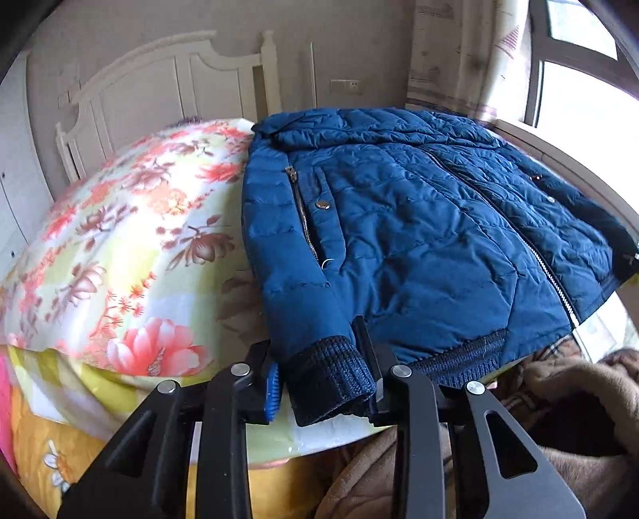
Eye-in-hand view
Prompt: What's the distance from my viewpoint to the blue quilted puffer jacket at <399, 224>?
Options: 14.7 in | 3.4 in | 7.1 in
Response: 7.1 in

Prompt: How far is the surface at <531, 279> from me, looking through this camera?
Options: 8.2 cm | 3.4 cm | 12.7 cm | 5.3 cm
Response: 12.7 cm

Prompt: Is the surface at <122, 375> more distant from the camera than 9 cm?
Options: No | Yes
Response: Yes

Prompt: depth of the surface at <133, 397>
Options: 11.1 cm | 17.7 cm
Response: 11.1 cm

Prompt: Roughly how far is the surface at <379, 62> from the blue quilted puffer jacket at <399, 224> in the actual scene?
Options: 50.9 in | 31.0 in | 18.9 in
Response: 50.9 in

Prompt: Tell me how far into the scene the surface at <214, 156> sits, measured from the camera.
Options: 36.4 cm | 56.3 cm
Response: 36.4 cm

